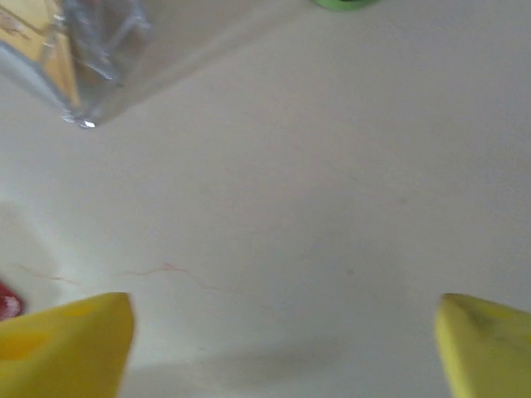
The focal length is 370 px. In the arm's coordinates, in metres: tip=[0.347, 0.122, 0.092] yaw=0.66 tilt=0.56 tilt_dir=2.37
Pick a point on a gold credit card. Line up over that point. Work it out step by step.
Gold credit card: at (23, 6)
Where the gripper would land: (299, 269)
Offset right in the image ≈ -0.113 m
Offset up in the image ≈ 0.110 m
Image right, in the arm's axes = (cos(yaw), sin(yaw)) = (cos(0.66), sin(0.66)) = (0.790, 0.613)
Image up, in the arm's axes = (-sin(yaw), cos(yaw)) = (-0.613, 0.790)
Move = offset right × image right + offset up × image up = -0.113 × (0.790, 0.613) + 0.110 × (-0.613, 0.790) = (-0.157, 0.018) m
New position = tip + move = (0.347, 0.122) + (-0.157, 0.018) = (0.190, 0.140) m
Distance to move = √((-0.157)² + 0.018²) = 0.158 m
Lined up already (within 0.02 m)? 0.158 ≥ 0.02, so no
